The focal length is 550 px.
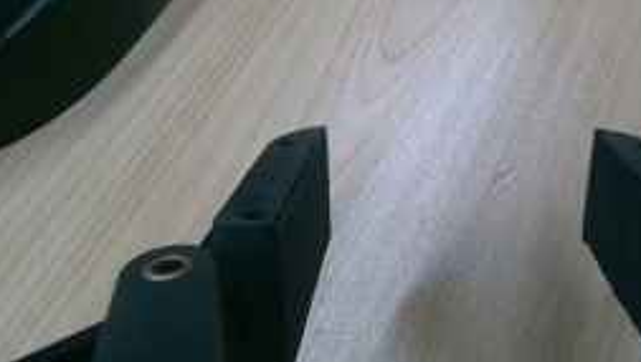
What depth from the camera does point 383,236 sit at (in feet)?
0.44

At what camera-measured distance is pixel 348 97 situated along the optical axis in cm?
15.5

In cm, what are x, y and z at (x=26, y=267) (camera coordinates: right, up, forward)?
(-8.2, -2.4, 17.3)

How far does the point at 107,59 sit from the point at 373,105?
99mm

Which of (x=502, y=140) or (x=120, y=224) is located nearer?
(x=502, y=140)

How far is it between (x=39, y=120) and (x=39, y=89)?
0.041 feet

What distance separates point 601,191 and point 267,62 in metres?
0.11

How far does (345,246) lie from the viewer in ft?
0.45

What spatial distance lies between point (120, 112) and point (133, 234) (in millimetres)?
46

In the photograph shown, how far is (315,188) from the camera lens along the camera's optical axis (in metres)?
0.09

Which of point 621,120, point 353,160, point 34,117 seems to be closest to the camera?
point 621,120

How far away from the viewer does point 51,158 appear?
7.47 inches

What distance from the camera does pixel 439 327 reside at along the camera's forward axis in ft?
0.39

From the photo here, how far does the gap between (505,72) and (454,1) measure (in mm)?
31

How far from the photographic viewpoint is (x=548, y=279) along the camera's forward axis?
0.11 meters

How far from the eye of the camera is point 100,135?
0.19 meters

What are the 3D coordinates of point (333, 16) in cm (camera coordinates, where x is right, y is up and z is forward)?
(0.4, 5.2, 17.2)

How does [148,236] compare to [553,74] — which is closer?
[553,74]

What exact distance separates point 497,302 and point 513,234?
1.6 cm

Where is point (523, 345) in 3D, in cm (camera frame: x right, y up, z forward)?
(4.2, -3.4, 11.0)

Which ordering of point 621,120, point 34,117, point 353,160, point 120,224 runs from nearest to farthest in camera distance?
point 621,120 → point 353,160 → point 120,224 → point 34,117

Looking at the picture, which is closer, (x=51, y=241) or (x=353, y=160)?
(x=353, y=160)

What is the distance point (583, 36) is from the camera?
0.439ft
